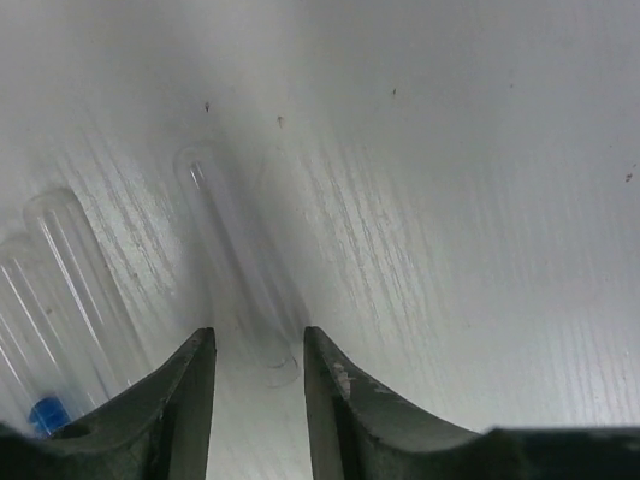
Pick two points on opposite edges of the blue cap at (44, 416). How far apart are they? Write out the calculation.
True span ~ 1.2 cm
Edges: (31, 425), (63, 406)
Apparent span = sqrt((63 - 31)**2 + (425 - 406)**2) = 37 px
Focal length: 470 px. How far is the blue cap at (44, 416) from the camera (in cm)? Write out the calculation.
Depth = focal length * true span / apparent span = 470 * 1.2 / 37 = 15.2 cm
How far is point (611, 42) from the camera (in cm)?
13.0
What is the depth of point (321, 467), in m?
0.11
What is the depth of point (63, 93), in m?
0.13
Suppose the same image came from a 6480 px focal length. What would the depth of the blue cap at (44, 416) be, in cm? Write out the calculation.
Depth = focal length * true span / apparent span = 6480 * 1.2 / 37 = 210.2 cm
